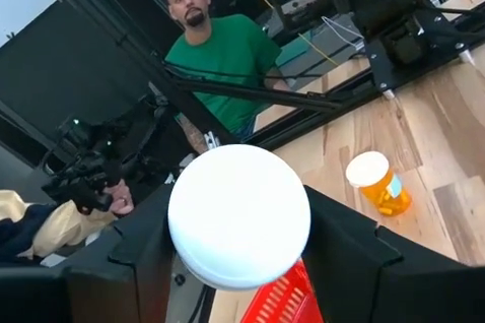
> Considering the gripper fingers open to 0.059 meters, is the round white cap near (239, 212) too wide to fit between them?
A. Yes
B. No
B.
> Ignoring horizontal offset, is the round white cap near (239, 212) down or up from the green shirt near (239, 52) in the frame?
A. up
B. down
B.
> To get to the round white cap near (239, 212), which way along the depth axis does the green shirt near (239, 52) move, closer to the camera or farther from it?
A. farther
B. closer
B.
